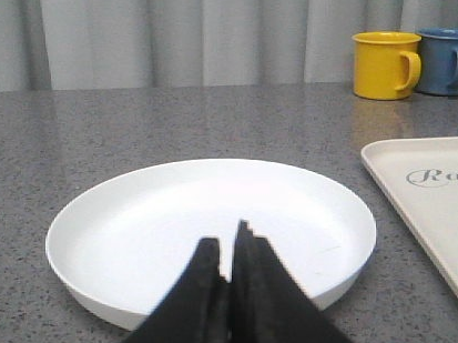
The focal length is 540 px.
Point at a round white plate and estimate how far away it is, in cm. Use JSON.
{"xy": [211, 227], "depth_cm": 35.3}
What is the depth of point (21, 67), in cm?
71.1
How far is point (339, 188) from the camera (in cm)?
35.7
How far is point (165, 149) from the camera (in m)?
0.502
